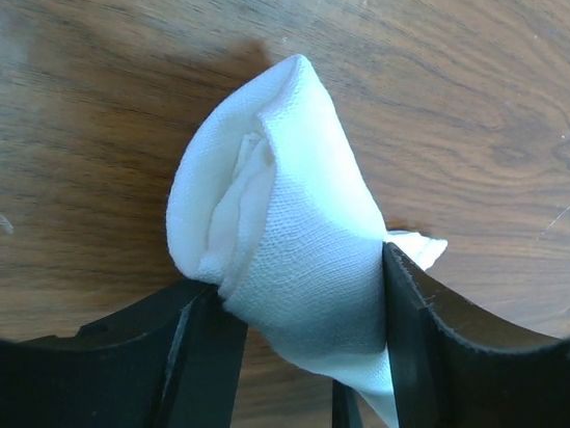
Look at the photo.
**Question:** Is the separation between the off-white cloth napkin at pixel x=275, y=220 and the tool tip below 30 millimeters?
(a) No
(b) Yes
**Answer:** a

